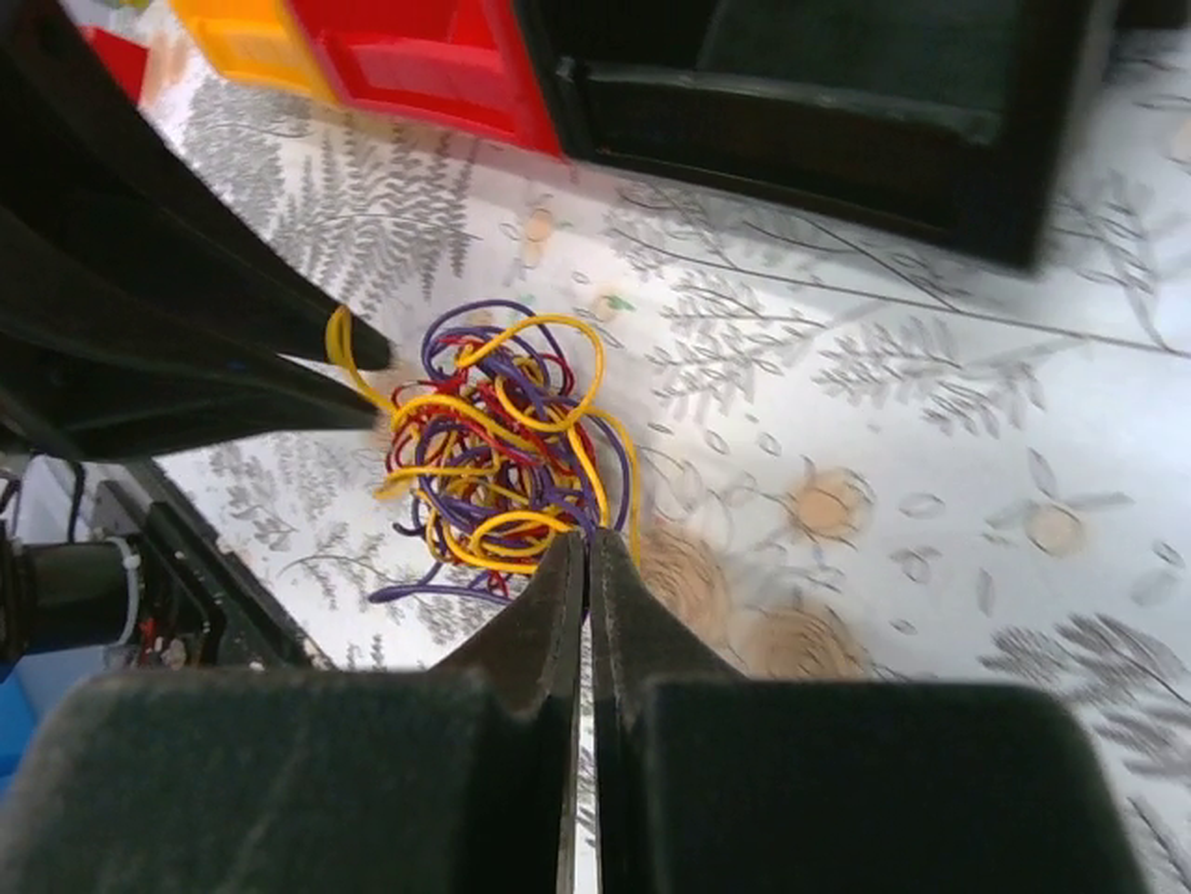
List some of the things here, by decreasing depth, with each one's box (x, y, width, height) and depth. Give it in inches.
yellow plastic bin: [171, 0, 166, 104]; 11.5 in
red plastic bin: [288, 0, 274, 156]; 7.9 in
black plastic bin: [517, 0, 601, 266]; 4.7 in

